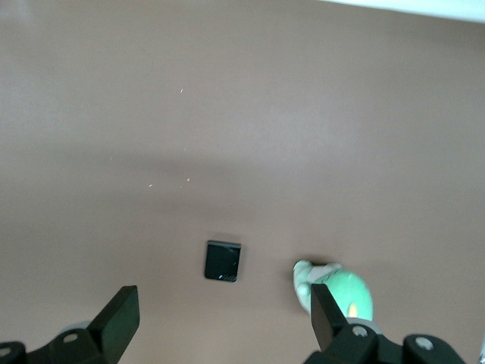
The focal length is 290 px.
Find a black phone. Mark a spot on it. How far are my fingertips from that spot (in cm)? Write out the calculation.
Where the fingertips would meet: at (224, 290), depth: about 16.4 cm
Black phone: at (223, 254), depth: about 62.2 cm
Ahead = object depth - fingertip depth = 62.2 - 16.4 = 45.8 cm
Right of the fingertips: about -3.4 cm
Down from the fingertips: about 9.1 cm
Distance = sqrt(ahead^2 + right^2 + down^2) = sqrt(45.8^2 + (-3.4)^2 + 9.1^2) = 46.8 cm
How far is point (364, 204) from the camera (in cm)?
62.1
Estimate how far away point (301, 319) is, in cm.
65.3
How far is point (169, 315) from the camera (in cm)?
65.3
